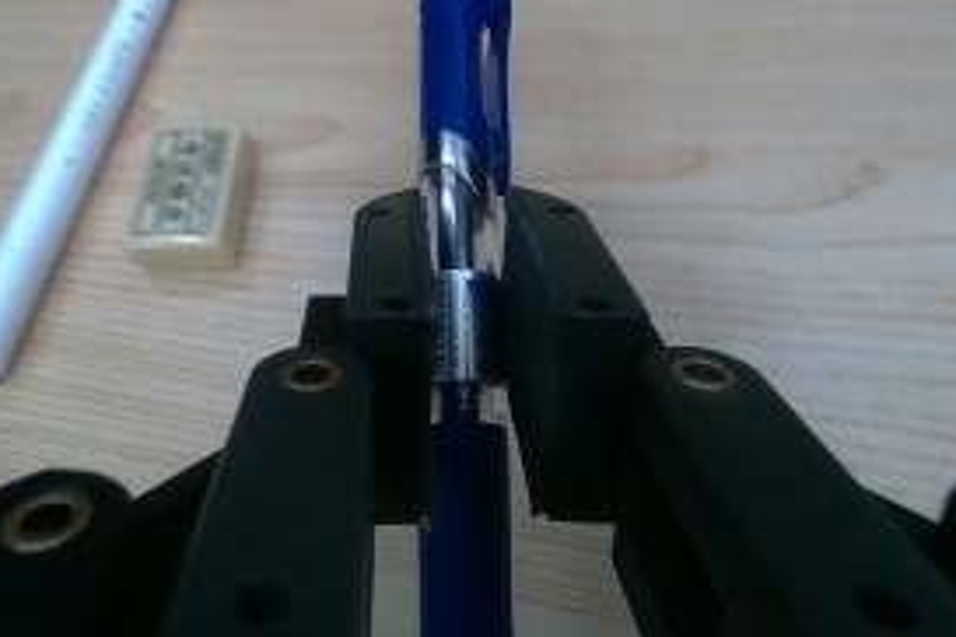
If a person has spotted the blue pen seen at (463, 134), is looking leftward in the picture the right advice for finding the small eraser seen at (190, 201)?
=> yes
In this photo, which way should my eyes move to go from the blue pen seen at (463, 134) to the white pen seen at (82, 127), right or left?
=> left
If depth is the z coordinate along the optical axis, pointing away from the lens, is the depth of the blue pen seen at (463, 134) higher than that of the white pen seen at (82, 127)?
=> no
